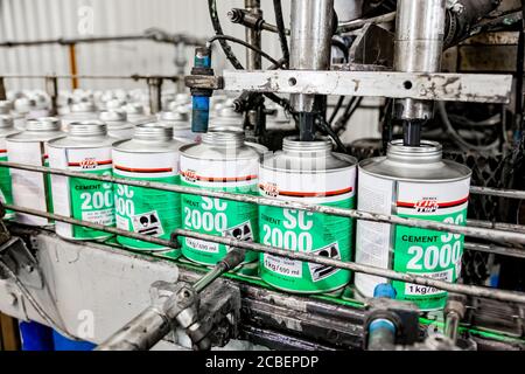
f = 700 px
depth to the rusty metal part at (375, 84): 698 millimetres
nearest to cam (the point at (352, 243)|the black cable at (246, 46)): The point at (352, 243)
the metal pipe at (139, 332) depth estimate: 630 millimetres
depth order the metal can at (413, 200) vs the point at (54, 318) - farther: The point at (54, 318)
